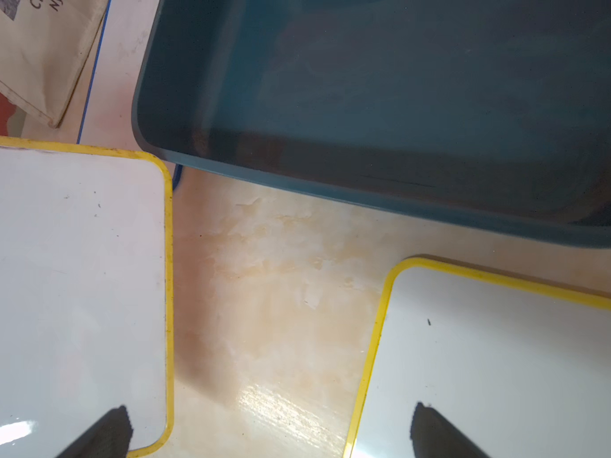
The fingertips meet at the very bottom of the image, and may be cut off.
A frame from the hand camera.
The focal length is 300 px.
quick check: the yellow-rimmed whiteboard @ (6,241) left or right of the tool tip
left
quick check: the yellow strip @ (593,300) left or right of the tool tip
right
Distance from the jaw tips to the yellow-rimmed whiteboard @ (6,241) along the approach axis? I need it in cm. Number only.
9.9
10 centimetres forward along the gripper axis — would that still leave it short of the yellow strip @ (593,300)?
no
